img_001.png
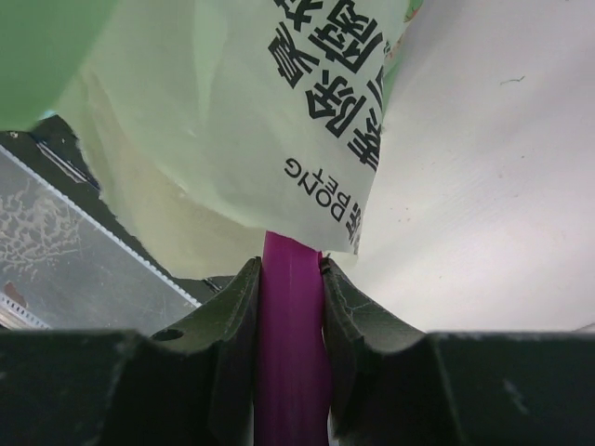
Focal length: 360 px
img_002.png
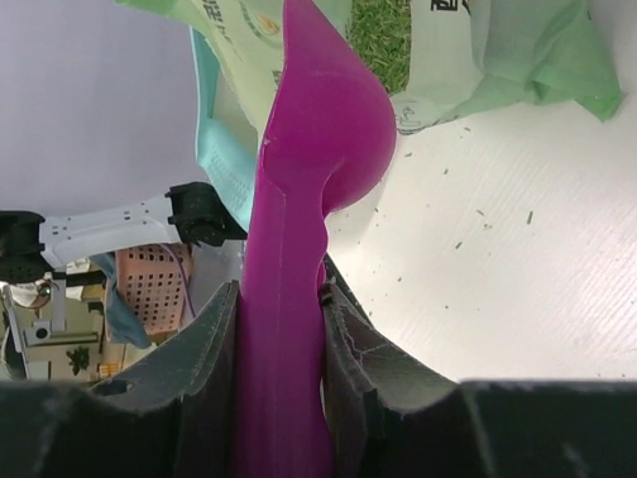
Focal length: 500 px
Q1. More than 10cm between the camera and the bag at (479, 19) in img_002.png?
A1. Yep.

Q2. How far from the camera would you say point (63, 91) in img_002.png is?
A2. Roughly 84.3cm.

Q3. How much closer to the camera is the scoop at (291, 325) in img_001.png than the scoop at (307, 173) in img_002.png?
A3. 4.4cm.

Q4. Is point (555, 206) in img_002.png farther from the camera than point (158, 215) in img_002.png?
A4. Nope.

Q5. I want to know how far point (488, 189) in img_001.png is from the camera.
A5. Roughly 34.1cm.

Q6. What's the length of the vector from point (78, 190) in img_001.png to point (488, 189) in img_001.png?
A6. Roughly 49.2cm.

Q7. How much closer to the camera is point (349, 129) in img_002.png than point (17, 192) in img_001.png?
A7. 35.8cm.

